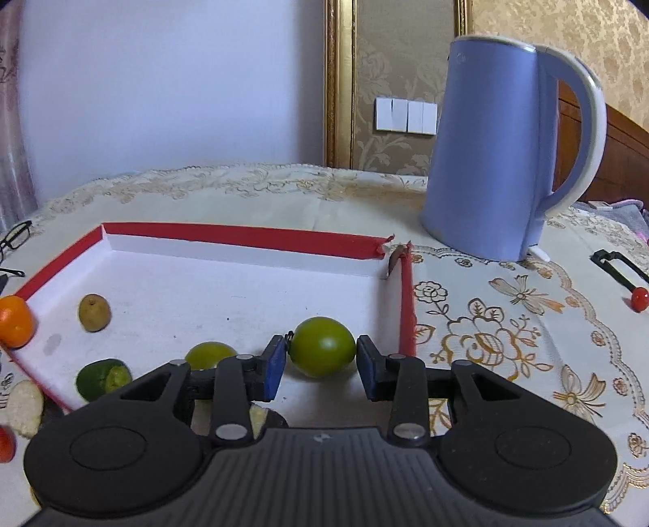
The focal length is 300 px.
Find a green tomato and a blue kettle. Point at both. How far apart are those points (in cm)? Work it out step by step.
Green tomato: at (323, 346), depth ≈ 13.1 cm
Blue kettle: at (490, 196), depth ≈ 25.0 cm
Gap across the image ≈ 19.0 cm
Depth gap = 25.0 − 13.1 = 11.9 cm
Straight-line distance = √(gap across the image² + depth gap²) = √(19.0² + 11.9²) = 22.4 cm
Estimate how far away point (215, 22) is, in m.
0.610
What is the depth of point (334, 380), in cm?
16.2
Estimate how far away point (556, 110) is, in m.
0.193
